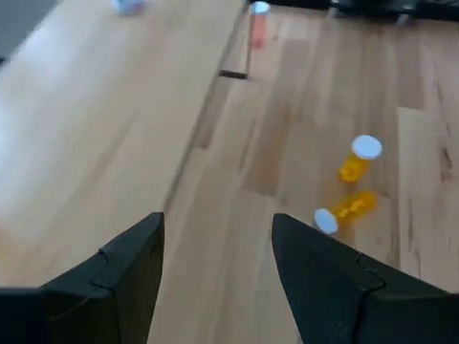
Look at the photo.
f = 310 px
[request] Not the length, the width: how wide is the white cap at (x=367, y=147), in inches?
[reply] 1.1 in
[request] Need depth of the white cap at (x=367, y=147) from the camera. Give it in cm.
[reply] 31.1 cm
